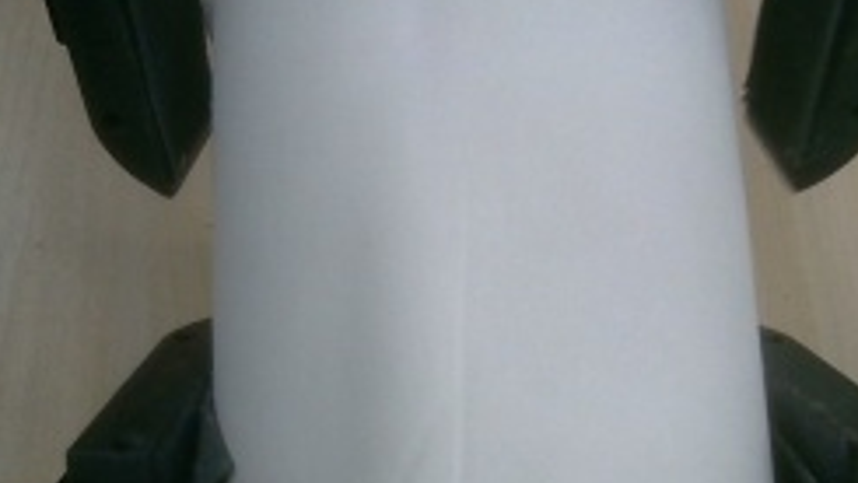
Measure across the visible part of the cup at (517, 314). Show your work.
Real size ≈ 5.2 cm
Edges: (215, 323), (754, 307)
Size in pixels = √((754 - 215)² + (323 - 307)²) = 539 px
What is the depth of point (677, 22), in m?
0.076
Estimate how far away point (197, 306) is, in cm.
15.2
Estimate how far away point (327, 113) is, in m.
0.070
